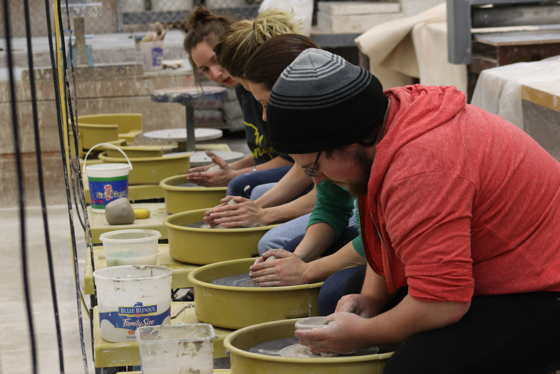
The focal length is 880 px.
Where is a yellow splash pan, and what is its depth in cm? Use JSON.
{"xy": [248, 298], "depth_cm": 242.7}
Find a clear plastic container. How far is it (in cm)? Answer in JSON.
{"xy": [130, 246], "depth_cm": 283.8}
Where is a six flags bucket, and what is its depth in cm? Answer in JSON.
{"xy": [107, 181], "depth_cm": 348.1}
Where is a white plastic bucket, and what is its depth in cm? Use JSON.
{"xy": [132, 299], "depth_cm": 240.7}
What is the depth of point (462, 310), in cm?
197.9
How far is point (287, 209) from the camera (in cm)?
299.1
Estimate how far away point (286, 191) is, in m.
3.07
